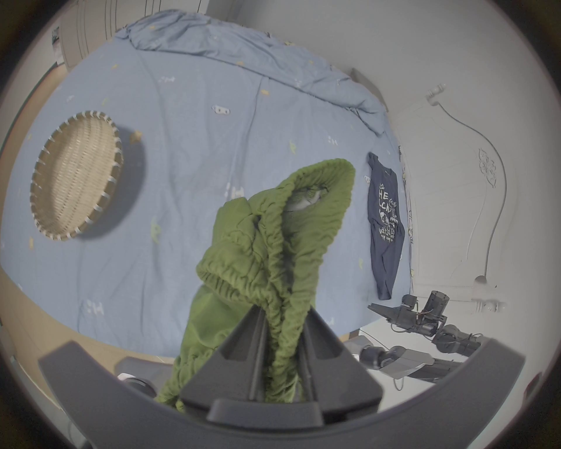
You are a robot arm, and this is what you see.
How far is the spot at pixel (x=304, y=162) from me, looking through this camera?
44.1 centimeters

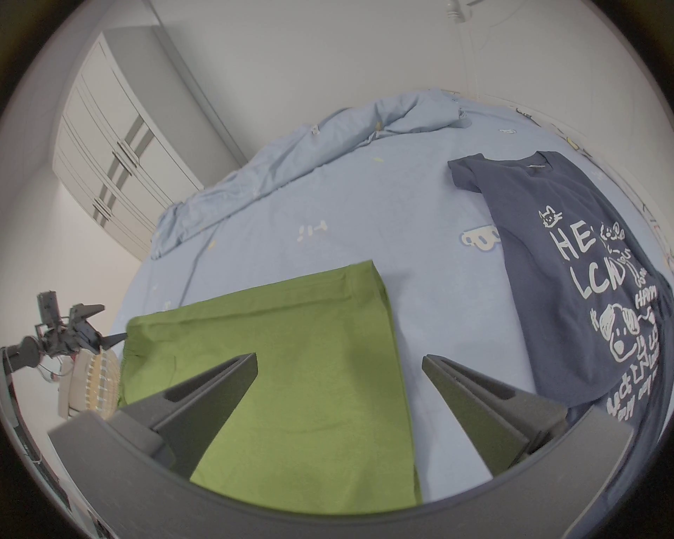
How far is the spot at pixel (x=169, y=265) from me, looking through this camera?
48.0 centimeters

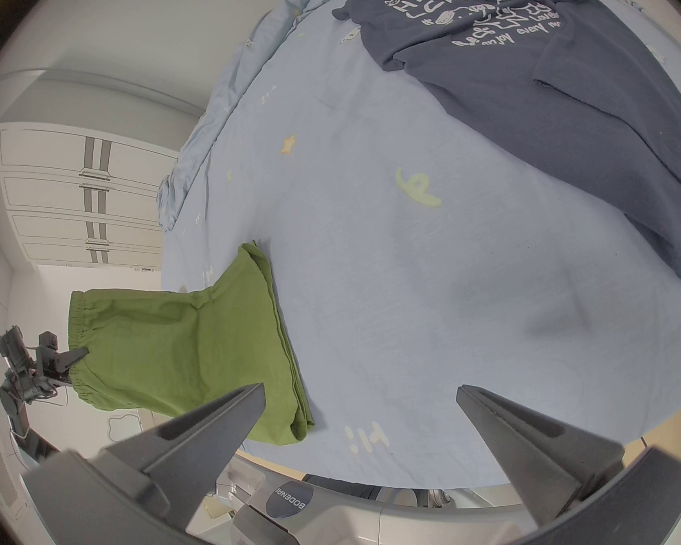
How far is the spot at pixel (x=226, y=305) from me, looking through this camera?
32.9 centimeters

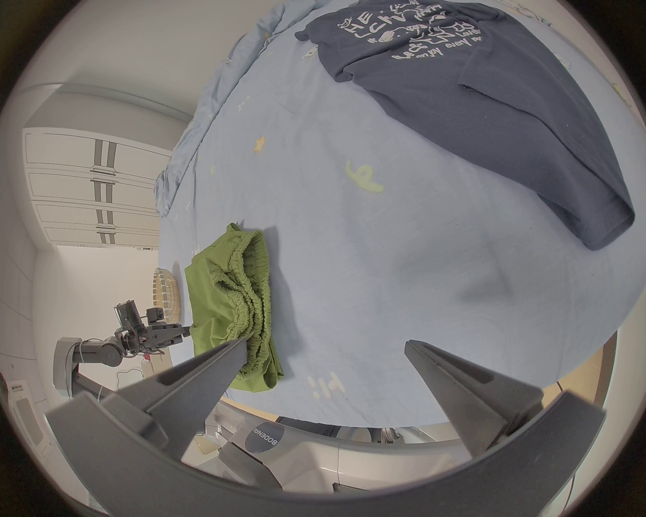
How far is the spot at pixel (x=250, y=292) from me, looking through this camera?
20.1 centimeters

